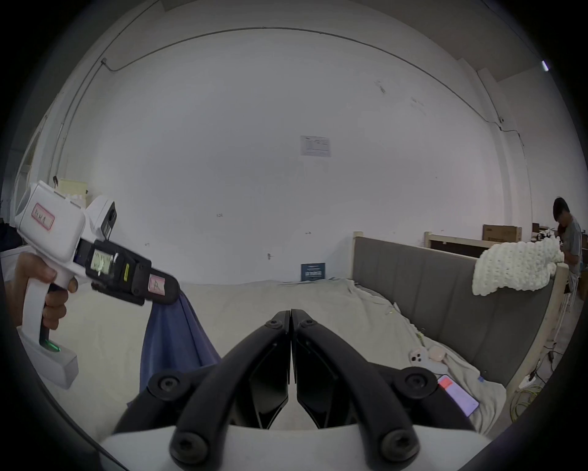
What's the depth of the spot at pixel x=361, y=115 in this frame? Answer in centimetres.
120.0 centimetres
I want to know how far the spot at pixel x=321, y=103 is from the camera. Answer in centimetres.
114.7 centimetres
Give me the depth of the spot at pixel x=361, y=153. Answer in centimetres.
122.7 centimetres
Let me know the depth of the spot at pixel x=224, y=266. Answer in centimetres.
115.2 centimetres
